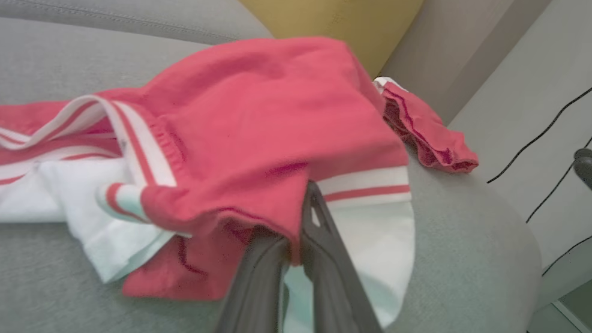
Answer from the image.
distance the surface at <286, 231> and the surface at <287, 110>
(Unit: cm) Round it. About 6 centimeters, straight-line.
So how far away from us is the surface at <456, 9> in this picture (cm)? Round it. 73 centimeters from the camera.
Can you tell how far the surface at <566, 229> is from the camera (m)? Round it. Looks like 0.80 meters.
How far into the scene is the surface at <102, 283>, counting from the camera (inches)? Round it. Estimated at 5 inches.
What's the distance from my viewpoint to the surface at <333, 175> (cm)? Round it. Roughly 11 centimeters.
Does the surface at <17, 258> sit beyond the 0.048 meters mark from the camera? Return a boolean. true
